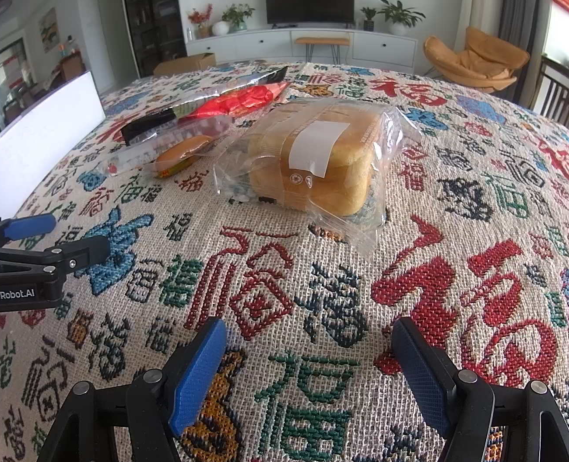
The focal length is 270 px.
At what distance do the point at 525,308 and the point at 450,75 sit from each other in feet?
5.811

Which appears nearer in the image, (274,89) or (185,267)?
(185,267)

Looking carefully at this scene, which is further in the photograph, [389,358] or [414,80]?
[414,80]

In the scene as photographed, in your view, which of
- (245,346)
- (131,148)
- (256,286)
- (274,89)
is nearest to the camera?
(245,346)

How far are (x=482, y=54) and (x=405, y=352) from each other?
2.372 m

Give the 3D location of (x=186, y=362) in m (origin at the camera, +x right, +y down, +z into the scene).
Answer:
(-0.032, 0.041, 0.076)

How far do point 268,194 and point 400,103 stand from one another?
25.0cm

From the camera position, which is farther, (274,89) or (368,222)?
(274,89)

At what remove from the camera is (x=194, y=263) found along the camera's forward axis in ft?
0.475

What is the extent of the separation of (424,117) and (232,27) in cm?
288.6

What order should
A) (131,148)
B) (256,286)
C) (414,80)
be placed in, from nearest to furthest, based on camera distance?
(256,286) < (131,148) < (414,80)

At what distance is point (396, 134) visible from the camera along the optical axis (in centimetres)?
15.1

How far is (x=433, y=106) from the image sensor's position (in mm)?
289

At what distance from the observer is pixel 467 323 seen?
0.345 ft

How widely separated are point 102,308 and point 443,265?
19.7cm

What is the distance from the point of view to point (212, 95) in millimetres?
273

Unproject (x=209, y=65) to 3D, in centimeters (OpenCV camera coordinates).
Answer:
(-79.0, -170.1, 232.8)

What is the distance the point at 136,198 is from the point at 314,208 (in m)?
0.146

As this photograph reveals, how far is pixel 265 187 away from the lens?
0.149 m

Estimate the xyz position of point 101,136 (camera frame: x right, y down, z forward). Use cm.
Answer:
(-27.1, -14.3, 31.5)

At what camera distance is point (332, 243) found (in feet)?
0.479

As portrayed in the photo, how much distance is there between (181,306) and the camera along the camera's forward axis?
126mm

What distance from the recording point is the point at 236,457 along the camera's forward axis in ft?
0.251
